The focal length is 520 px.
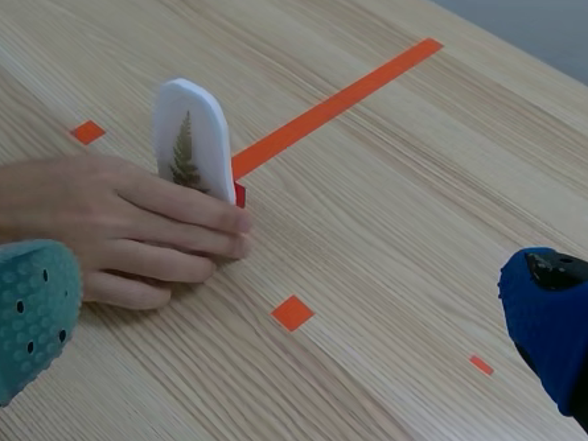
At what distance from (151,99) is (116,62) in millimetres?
57

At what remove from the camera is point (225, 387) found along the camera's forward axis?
0.29m

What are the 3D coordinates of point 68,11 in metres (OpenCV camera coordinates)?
(-0.208, -0.193, 0.503)

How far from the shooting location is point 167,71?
1.503 ft

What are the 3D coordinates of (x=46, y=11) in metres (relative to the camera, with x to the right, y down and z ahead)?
(-0.225, -0.192, 0.501)

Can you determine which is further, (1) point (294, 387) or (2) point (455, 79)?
(2) point (455, 79)

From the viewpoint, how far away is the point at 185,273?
0.31 metres

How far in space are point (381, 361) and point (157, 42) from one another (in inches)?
13.73

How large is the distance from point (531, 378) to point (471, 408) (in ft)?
0.15

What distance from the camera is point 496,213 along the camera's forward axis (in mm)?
384

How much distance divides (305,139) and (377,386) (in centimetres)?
20.7

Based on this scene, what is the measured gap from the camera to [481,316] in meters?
0.33

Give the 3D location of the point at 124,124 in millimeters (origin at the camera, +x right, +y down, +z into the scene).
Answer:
(-130, -73, 415)

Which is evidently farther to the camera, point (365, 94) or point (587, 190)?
point (365, 94)

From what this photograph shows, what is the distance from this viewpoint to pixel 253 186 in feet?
1.26

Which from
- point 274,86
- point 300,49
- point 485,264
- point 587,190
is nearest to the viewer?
point 485,264

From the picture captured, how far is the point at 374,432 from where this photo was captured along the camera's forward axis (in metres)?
0.28

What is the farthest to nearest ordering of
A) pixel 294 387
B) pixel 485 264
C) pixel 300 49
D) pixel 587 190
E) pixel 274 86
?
pixel 300 49
pixel 274 86
pixel 587 190
pixel 485 264
pixel 294 387

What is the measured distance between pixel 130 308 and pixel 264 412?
9.7 centimetres

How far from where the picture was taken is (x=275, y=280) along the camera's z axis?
335 mm

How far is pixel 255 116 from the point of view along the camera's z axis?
16.97 inches

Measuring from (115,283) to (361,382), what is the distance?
0.15 meters

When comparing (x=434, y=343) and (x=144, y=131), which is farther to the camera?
(x=144, y=131)
